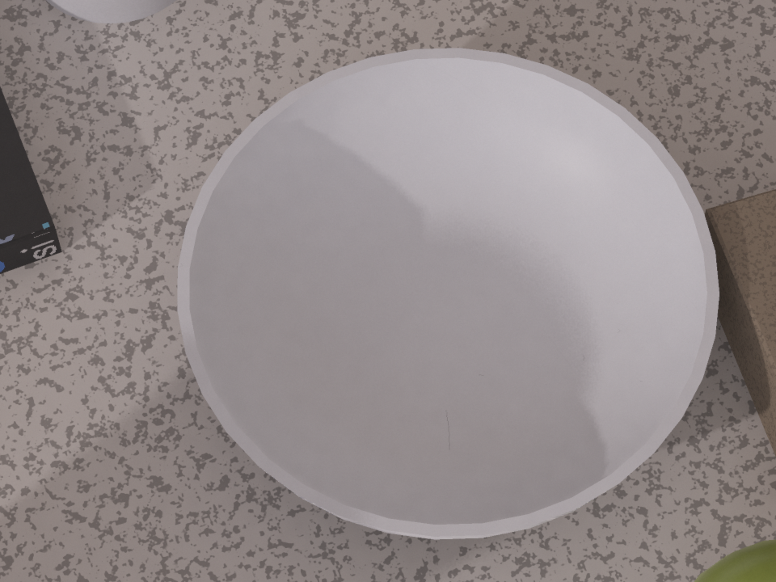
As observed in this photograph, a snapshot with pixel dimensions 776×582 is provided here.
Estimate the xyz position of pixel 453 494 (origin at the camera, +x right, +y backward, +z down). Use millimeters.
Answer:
(16, -630, 51)

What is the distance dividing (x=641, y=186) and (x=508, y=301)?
0.150ft

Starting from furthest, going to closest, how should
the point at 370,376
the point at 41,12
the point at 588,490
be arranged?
1. the point at 41,12
2. the point at 370,376
3. the point at 588,490

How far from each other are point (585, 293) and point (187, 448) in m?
0.111

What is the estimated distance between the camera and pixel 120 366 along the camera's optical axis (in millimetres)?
656

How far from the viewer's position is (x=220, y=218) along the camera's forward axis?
2.117ft

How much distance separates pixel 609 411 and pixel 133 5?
17.4 centimetres

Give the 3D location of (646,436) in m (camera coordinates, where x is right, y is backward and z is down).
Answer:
(0.063, -0.618, 0.036)

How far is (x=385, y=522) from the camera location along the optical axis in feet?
1.971

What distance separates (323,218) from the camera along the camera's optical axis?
66.5cm

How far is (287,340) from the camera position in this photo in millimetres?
652

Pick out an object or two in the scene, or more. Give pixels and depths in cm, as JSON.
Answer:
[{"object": "bowl", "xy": [448, 293], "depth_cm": 66.0}]

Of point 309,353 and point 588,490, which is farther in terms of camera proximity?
point 309,353

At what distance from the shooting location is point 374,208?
669 millimetres

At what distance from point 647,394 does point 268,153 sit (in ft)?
0.379

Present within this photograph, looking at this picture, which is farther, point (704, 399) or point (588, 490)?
point (704, 399)

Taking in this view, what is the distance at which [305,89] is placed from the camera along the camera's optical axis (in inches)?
25.67

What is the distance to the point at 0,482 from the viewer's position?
2.108 feet
